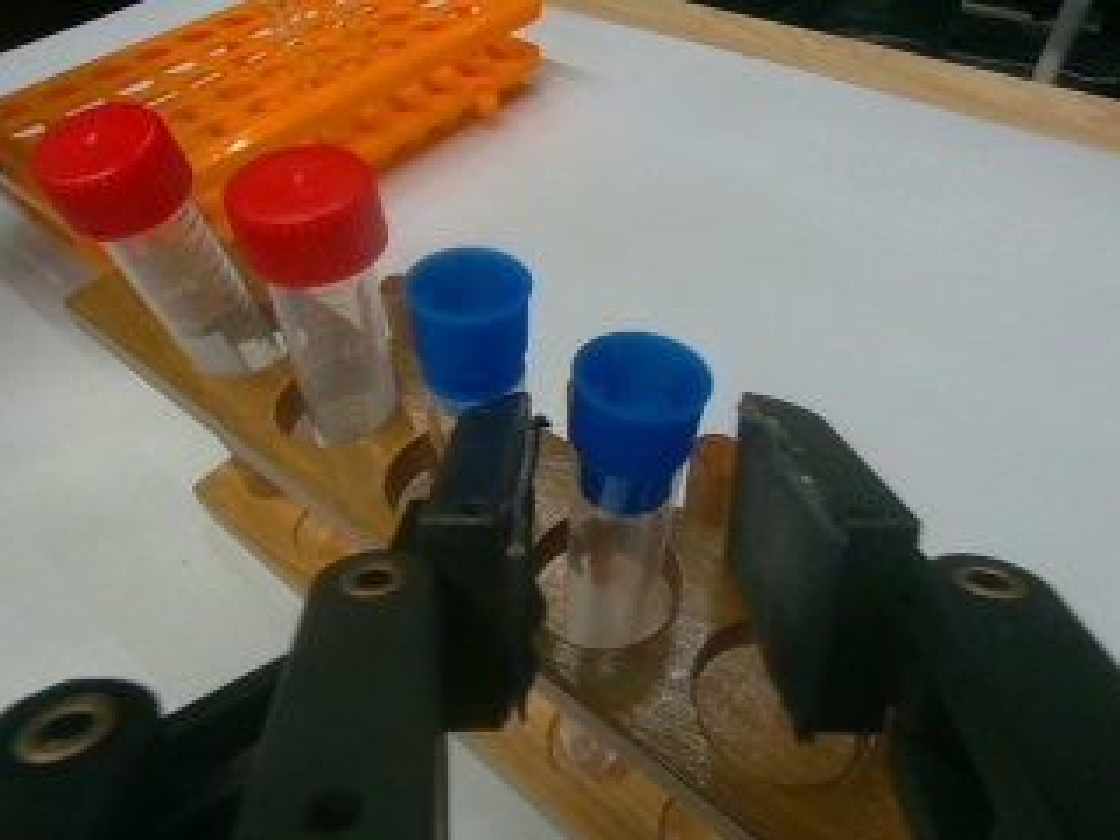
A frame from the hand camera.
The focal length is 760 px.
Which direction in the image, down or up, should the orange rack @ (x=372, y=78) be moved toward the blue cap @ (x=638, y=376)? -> Down
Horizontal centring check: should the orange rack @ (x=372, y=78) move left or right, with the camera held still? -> Right
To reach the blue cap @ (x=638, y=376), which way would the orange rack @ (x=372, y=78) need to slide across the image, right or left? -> Right
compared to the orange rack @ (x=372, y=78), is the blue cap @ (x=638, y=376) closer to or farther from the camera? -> Closer
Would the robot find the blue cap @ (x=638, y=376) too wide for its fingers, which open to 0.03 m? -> No
